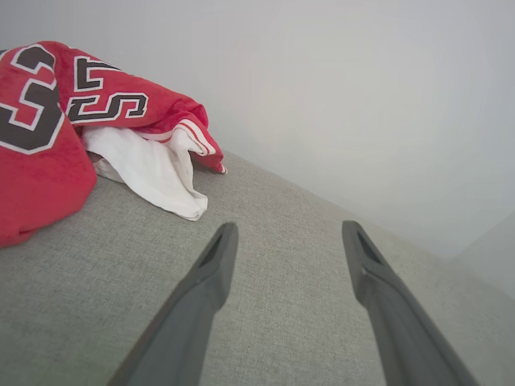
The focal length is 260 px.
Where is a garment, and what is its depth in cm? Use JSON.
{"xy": [35, 90], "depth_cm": 18.6}
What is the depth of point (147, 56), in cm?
48.3
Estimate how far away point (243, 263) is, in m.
0.250
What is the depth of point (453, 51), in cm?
48.4
